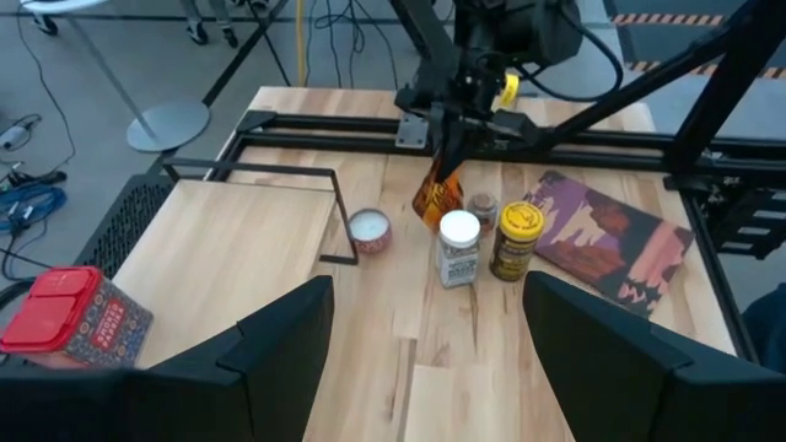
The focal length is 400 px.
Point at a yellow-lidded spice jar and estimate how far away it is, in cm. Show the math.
Pixel: (522, 221)
Opposite edges: (496, 236), (534, 245)
Span in the image = sqrt((534 - 496)^2 + (245 - 236)^2) = 39 px
Real span: about 4.4 cm
Depth = focal length * real span / span in the image = 400 * 4.4 / 39 = 45.1 cm
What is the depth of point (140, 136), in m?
1.911
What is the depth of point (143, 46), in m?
2.510
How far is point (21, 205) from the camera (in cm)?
163.4
